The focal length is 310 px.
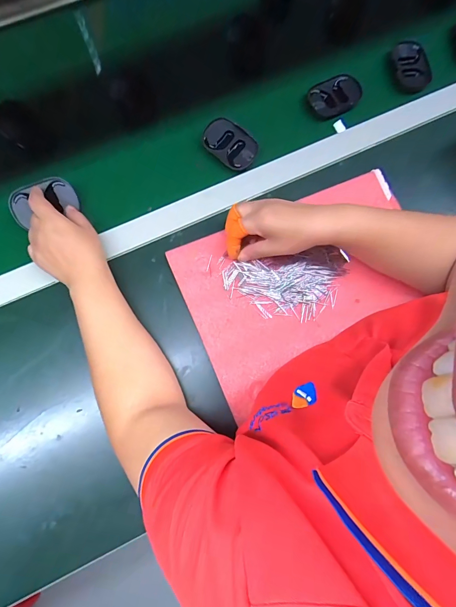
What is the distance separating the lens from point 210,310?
0.429 meters

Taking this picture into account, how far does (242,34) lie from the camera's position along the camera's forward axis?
1.897 feet

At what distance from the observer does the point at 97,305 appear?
0.364 meters

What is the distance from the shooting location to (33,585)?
347mm

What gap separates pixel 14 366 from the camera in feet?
1.338

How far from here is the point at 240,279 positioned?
44.1 centimetres

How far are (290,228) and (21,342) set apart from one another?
38.4 cm

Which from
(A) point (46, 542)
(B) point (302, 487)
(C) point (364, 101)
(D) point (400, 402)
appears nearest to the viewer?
(D) point (400, 402)

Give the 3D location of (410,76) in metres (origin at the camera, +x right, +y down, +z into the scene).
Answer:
(0.300, -0.374, 0.555)

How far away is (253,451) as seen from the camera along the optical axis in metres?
0.209

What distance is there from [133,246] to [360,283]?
329 mm

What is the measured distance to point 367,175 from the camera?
497 millimetres

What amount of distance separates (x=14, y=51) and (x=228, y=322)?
60.3cm

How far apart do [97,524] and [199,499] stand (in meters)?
0.253

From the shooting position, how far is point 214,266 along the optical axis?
44.8cm

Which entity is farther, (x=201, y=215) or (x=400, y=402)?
(x=201, y=215)

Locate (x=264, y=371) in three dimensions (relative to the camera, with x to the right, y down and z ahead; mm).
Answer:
(49, 92, 416)

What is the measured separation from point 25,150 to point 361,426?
1.896 feet

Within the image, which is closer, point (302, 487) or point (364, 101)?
point (302, 487)

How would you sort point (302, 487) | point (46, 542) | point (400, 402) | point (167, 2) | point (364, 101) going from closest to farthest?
point (400, 402) → point (302, 487) → point (46, 542) → point (364, 101) → point (167, 2)

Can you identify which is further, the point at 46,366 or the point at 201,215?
the point at 201,215

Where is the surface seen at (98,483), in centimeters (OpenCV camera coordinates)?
(-16.2, 22.5, 37.2)

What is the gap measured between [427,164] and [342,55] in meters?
0.235
